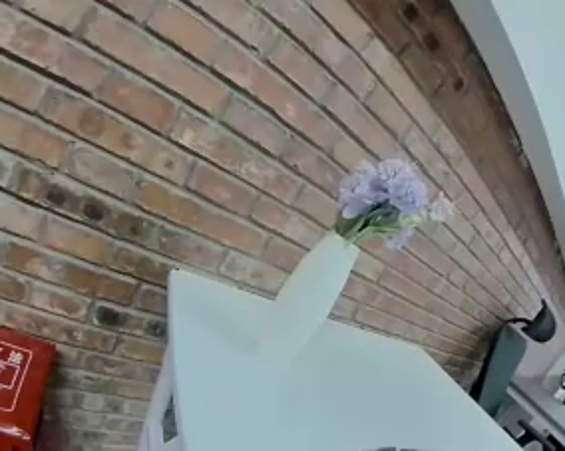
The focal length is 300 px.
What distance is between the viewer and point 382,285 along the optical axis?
748 millimetres

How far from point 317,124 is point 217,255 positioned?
0.30m

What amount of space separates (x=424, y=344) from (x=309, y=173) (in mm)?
746

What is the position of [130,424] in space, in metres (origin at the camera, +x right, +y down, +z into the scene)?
(-0.411, 0.448, 0.659)

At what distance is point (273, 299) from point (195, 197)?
264 mm

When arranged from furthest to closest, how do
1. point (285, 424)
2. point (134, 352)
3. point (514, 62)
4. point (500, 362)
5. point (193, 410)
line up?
point (500, 362) → point (134, 352) → point (514, 62) → point (285, 424) → point (193, 410)

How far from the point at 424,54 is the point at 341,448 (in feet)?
2.36

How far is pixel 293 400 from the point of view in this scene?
37.1cm

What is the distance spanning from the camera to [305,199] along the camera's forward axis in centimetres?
60.8

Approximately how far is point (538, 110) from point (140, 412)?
3.772 feet

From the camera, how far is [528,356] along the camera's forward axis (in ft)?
4.70

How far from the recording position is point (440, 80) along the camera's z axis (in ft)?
1.93

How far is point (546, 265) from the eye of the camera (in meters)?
1.02

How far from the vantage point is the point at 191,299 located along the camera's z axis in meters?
0.50

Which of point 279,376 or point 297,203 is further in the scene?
point 297,203

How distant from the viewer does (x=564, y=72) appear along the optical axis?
0.48m

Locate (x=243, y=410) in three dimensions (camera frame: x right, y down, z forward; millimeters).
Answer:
(-58, 207, 319)

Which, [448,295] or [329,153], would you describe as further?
[448,295]

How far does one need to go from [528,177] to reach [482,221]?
0.778ft

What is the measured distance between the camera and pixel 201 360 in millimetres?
372

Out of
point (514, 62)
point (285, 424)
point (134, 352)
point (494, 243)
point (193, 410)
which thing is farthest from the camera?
point (494, 243)

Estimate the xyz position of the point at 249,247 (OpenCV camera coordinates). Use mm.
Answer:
(-63, 41, 607)

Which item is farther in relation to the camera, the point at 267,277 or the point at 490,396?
the point at 490,396
